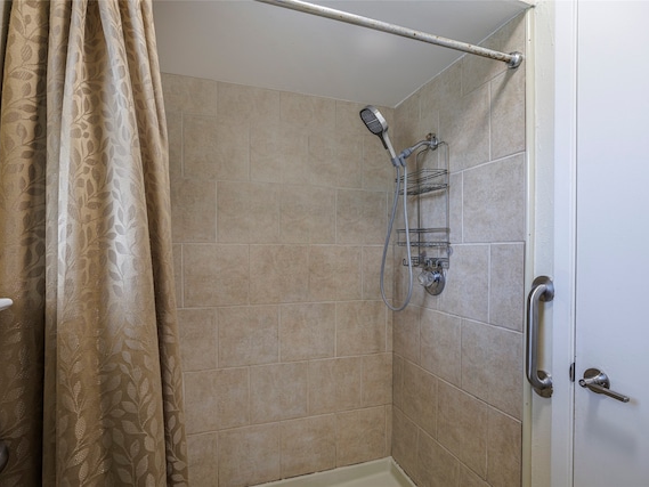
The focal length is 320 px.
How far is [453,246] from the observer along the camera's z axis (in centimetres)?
130

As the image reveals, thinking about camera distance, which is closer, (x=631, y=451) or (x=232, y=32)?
(x=631, y=451)

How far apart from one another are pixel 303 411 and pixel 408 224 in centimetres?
107

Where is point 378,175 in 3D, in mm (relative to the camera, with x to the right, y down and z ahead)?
(293, -372, 1742)

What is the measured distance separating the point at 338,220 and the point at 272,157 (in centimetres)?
45

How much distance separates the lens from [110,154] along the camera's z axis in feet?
2.33

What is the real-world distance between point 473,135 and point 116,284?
122 centimetres

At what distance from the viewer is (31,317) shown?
0.67m

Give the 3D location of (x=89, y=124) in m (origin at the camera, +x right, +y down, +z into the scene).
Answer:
(-0.50, -0.25, 0.69)

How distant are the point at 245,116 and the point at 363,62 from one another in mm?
595

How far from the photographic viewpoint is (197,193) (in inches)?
58.2

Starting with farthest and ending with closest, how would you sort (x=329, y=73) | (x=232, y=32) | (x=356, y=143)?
(x=356, y=143) → (x=329, y=73) → (x=232, y=32)

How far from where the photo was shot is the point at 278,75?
57.5 inches

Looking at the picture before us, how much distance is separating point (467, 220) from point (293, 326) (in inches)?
37.0

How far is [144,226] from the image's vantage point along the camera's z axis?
720 mm

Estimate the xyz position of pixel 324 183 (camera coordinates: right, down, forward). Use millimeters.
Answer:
(2, -311, 1654)

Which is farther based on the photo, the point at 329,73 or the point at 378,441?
the point at 378,441

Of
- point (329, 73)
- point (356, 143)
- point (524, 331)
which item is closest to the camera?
point (524, 331)

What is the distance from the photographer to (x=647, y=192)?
27.9 inches

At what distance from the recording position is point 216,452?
58.7 inches

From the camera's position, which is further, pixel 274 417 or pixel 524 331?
pixel 274 417

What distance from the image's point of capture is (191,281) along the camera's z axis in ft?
4.79

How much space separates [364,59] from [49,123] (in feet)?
3.64
